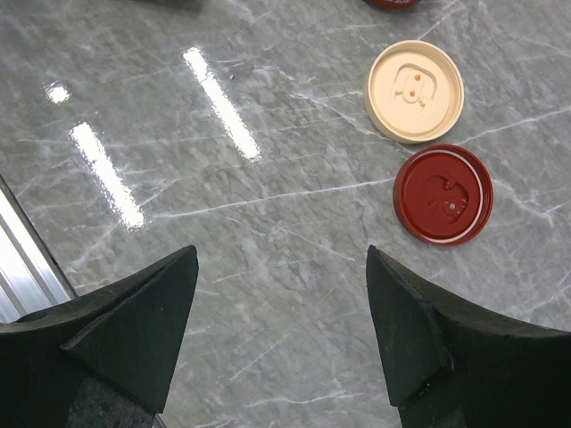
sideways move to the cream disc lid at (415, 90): Right: 148 millimetres.
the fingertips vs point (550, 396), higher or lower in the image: Higher.
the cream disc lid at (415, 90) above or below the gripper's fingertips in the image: Above.
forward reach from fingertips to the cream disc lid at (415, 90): 294 millimetres.
